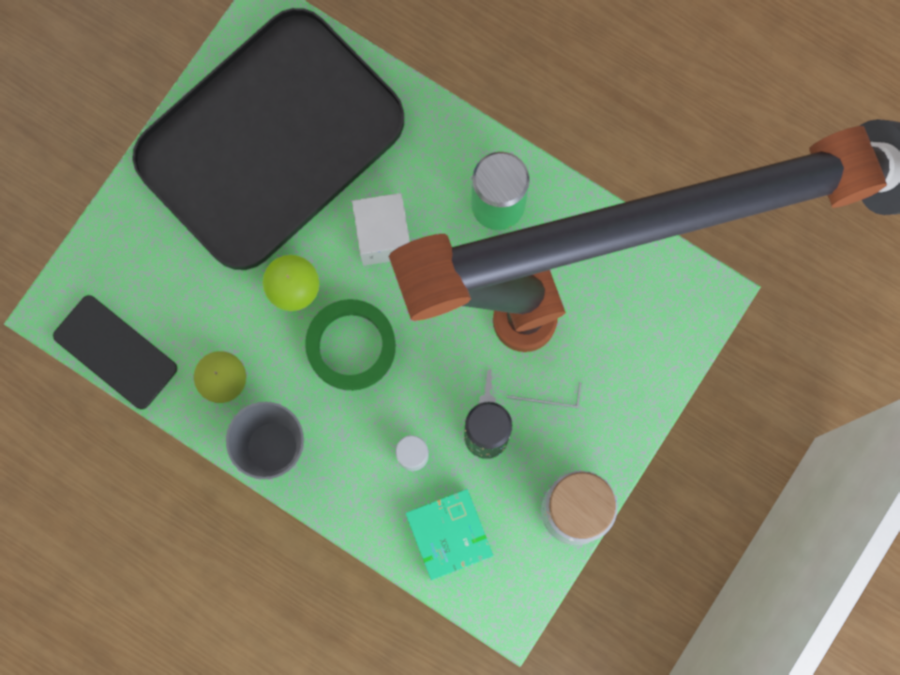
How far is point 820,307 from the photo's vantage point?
2541mm

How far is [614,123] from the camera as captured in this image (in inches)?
102.08

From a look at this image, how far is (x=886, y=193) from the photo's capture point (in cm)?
168.7

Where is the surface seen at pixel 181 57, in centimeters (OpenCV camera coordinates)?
(-44.4, -46.3, 261.3)

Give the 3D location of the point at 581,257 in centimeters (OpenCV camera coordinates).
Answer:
(12.4, -7.6, 149.2)

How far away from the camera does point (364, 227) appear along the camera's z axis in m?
1.86

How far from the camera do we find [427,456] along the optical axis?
183.3cm

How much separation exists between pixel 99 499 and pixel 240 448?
72.8 cm

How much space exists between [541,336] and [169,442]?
33.96 inches

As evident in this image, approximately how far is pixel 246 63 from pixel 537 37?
2.582 ft

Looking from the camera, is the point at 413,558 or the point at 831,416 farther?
the point at 831,416

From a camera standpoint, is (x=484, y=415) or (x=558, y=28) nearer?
(x=484, y=415)

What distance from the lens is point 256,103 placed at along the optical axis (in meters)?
1.95

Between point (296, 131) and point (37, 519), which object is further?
point (37, 519)

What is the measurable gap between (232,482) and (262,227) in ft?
2.26

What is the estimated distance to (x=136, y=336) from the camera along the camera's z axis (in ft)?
6.22

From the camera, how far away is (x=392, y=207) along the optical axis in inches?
73.36
